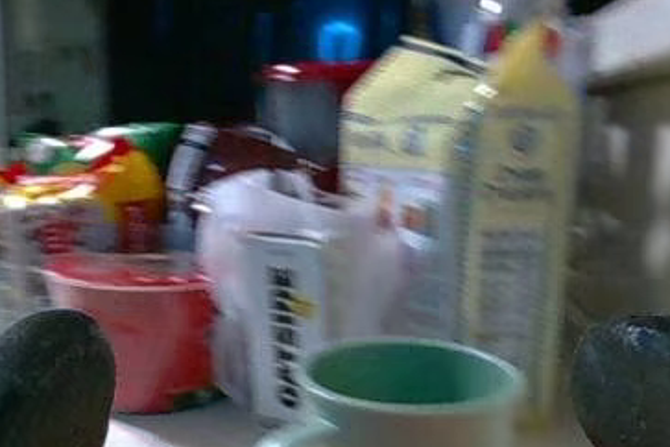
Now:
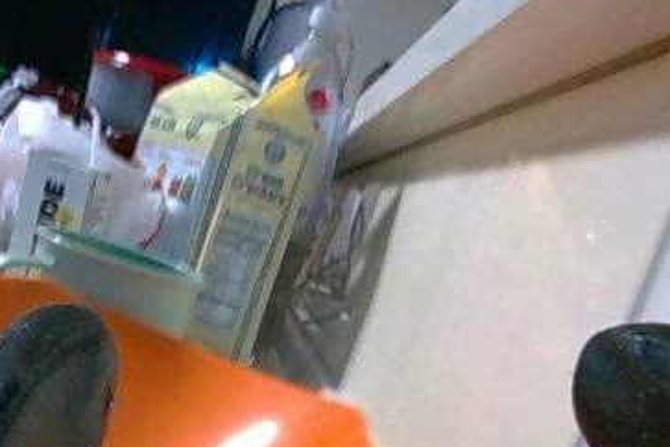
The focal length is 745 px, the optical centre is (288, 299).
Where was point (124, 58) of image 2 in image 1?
[291, 69]
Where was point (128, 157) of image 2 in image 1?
[336, 192]
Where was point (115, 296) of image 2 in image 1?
out of view
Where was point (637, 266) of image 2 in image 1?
out of view
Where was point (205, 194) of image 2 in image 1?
[454, 222]
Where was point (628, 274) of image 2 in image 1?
out of view
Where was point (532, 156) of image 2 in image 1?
out of view
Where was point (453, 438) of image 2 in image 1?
out of view
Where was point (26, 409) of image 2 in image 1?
on the gripper
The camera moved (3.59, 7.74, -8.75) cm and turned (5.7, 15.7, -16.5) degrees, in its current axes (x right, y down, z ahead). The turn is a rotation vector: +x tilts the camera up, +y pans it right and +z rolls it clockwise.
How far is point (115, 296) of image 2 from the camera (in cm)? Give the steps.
Match in image 1: out of view, so can't triangulate
Depth by eye ≈ 33.1 cm
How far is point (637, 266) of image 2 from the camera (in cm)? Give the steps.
Match in image 1: out of view, so can't triangulate
Depth by eye ≈ 18.2 cm
